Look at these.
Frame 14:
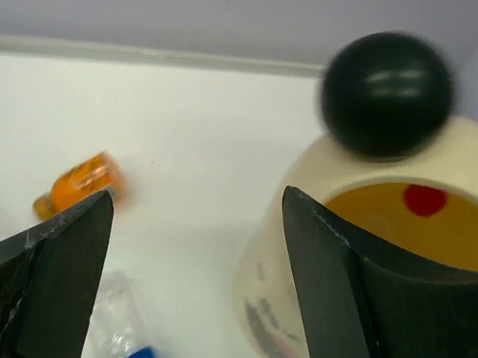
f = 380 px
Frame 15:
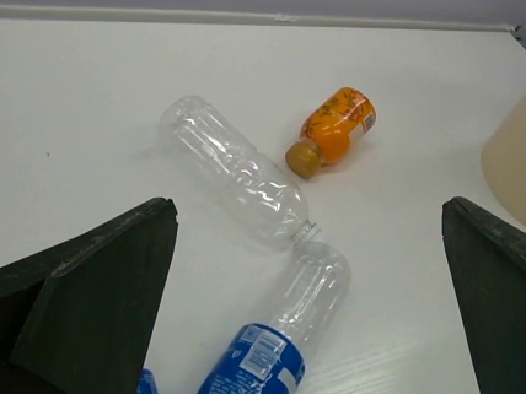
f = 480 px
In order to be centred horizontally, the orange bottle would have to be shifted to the left.
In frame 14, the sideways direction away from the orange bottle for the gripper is right.
